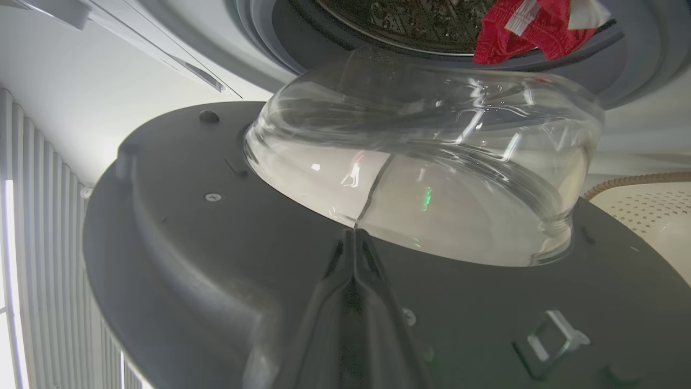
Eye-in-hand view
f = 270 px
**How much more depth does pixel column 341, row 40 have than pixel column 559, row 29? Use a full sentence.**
With pixel column 559, row 29 set to zero depth, pixel column 341, row 40 sits at 2.7 inches.

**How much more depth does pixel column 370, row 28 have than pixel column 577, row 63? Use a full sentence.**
With pixel column 577, row 63 set to zero depth, pixel column 370, row 28 sits at 3.3 inches.

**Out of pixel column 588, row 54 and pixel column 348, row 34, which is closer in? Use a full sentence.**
In this photo, of pixel column 588, row 54 and pixel column 348, row 34, the one closer to the camera is pixel column 588, row 54.

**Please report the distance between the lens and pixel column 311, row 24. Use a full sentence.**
The distance between the lens and pixel column 311, row 24 is 10.9 inches.

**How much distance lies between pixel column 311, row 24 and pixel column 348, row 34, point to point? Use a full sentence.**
The Euclidean distance from pixel column 311, row 24 to pixel column 348, row 34 measures 2.1 inches.

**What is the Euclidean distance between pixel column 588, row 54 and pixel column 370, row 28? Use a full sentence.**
As the crow flies, pixel column 588, row 54 to pixel column 370, row 28 is 9.2 inches.

